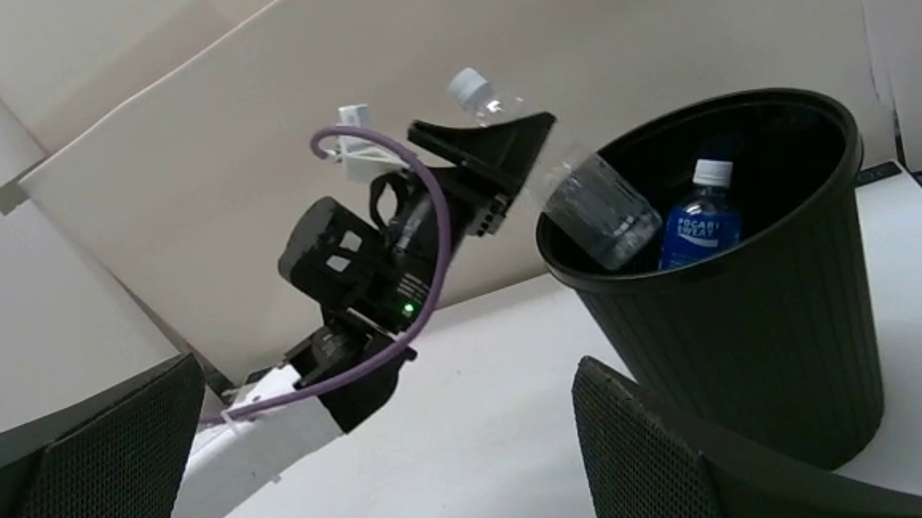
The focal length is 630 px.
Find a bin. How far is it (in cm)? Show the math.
Location: (753, 337)
Endpoints: (581, 297), (864, 273)
Size in the image = √((864 − 581)² + (297 − 273)²) = 284 px
True size ≈ 19.9 cm
Depth = focal length × true size ÷ size in the image = 630 × 19.9 ÷ 284 = 44.1 cm
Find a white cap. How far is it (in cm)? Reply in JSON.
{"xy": [710, 172], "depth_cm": 55.2}
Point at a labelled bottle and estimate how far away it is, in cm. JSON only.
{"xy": [704, 223], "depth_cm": 54.7}
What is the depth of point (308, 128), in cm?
89.2
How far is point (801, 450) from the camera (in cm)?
50.7
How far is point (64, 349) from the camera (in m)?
1.024
